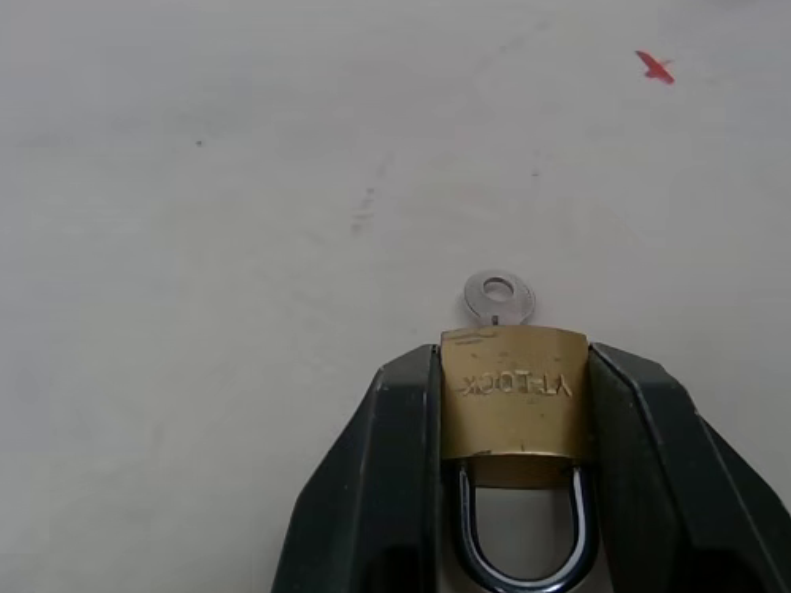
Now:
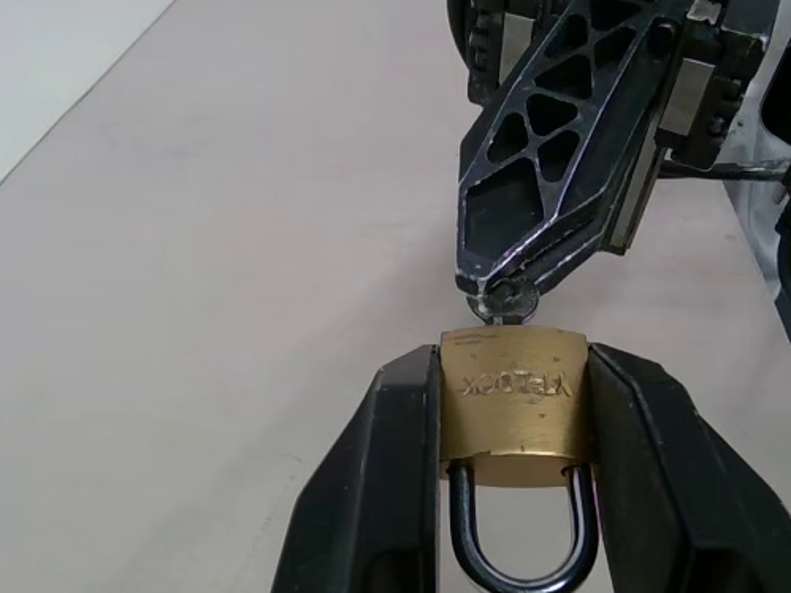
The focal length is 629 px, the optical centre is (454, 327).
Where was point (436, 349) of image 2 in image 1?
on the gripper
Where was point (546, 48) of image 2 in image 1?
moved
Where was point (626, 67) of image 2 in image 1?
moved
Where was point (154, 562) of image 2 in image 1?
[326, 63]
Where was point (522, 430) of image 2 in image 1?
moved
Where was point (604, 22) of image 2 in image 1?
moved
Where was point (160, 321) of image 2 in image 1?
out of view
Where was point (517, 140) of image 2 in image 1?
moved
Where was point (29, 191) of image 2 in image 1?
out of view
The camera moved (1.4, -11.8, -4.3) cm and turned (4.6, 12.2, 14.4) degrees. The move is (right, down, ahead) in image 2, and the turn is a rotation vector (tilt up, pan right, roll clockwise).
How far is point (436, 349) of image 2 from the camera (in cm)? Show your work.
Match in image 1: it moves with the camera, so can't triangulate
Estimated depth ≈ 10.3 cm
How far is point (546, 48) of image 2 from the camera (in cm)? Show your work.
Match in image 1: it moved, so can't triangulate
Estimated depth ≈ 11.5 cm
